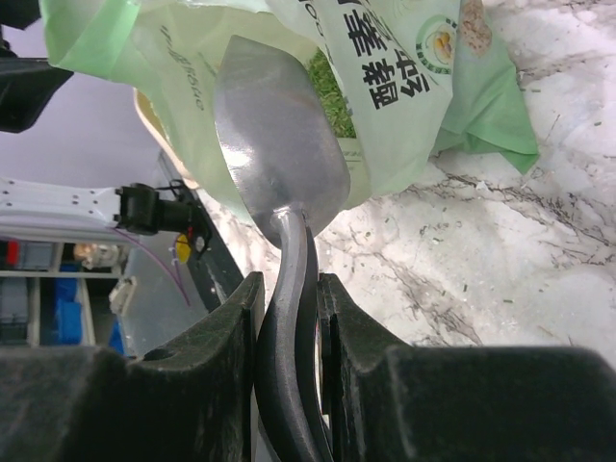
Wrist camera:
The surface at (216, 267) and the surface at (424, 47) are 20.8 inches apart.
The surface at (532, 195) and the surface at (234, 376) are 11.1 inches apart.
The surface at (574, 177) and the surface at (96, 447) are 12.4 inches apart.
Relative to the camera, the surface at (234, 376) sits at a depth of 3.2 inches.
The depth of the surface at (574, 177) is 10.4 inches.
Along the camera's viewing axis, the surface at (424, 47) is 9.5 inches out.
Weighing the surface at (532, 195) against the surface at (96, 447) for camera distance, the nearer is the surface at (96, 447).
